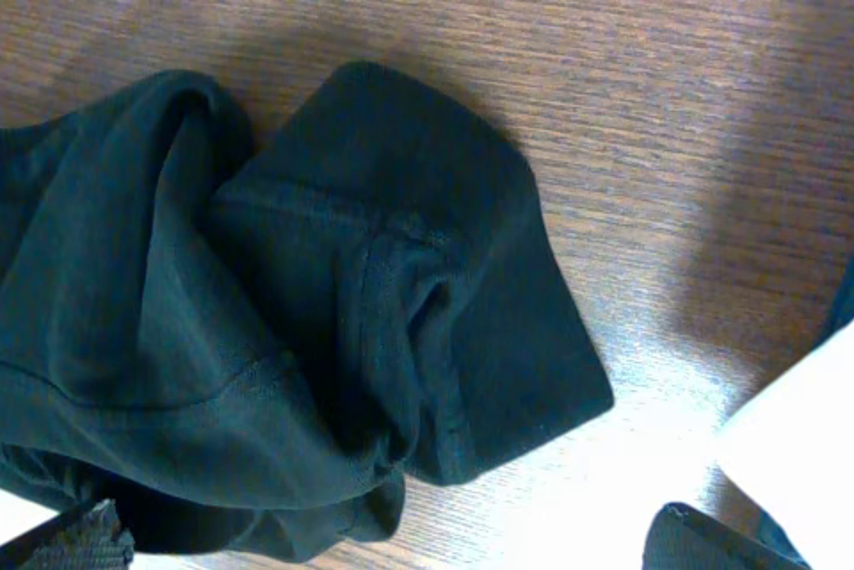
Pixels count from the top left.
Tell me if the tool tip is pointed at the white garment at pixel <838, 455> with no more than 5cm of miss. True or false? False
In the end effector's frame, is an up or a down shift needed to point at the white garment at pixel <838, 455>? Down
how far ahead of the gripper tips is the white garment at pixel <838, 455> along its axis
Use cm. ~5.1cm
